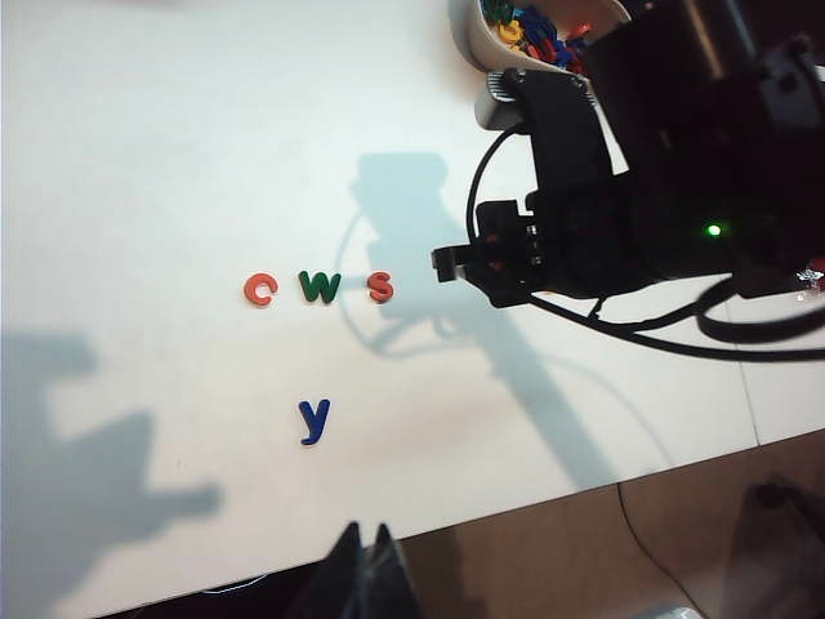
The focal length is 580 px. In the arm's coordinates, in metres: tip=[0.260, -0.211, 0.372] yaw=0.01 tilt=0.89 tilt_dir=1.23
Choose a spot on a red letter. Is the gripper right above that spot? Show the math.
Red letter: at (382, 290)
Where the gripper would land: (203, 505)
Error right in the picture ≈ 0.115 m
Error up in the picture ≈ 0.169 m
Picture right, in the arm's axes = (cos(yaw), sin(yaw)) = (cos(0.01), sin(0.01)) = (1.000, 0.010)
Picture up, in the arm's axes = (-sin(yaw), cos(yaw)) = (-0.010, 1.000)
Move = error right × picture right + error up × picture up = 0.115 × (1.000, 0.010) + 0.169 × (-0.010, 1.000) = (0.113, 0.170) m
Target = tip + move = (0.260, -0.211) + (0.113, 0.170) = (0.373, -0.041) m
Distance to move = √(0.113² + 0.170²) = 0.204 m
Lined up (within 0.02 m)? 0.204 ≥ 0.02, so no
